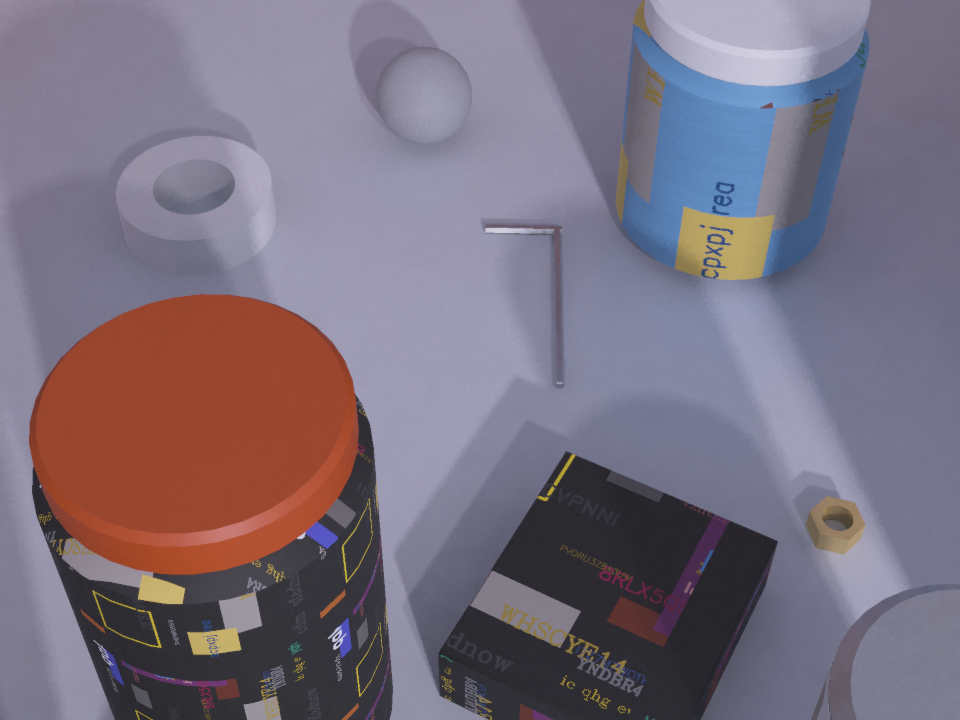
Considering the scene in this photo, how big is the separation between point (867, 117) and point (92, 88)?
33.7 centimetres

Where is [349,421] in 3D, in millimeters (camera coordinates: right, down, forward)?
(-30, 14, 339)

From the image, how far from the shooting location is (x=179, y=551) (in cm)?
31.9

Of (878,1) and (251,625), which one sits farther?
(878,1)

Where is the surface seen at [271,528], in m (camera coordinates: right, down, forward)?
(-0.046, 0.037, 0.324)

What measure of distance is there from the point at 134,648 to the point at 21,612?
0.139 metres

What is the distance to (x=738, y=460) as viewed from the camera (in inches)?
20.24

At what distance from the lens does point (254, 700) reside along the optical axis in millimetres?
366

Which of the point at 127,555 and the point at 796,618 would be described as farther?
the point at 796,618

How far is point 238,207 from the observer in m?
0.569

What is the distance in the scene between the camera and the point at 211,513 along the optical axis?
0.321 meters

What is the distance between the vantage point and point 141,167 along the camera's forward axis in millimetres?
584

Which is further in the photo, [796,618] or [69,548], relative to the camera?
[796,618]

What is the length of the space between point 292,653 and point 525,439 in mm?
179

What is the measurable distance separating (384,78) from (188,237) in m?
0.108

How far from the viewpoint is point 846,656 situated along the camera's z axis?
1.076 feet

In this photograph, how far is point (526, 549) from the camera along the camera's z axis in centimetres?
45.7
